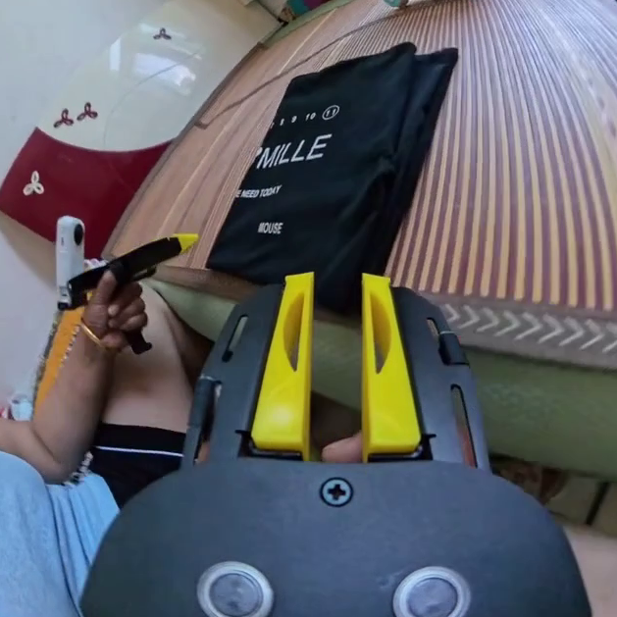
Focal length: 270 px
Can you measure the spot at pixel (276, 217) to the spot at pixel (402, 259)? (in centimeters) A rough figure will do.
About 19 cm.
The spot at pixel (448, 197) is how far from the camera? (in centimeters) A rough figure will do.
About 21 cm.
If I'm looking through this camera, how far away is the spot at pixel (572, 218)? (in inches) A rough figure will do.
About 5 in.
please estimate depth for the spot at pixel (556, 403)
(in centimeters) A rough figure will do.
About 13 cm.
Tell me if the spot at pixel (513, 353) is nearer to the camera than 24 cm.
Yep.
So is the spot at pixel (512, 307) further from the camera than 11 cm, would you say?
Yep.
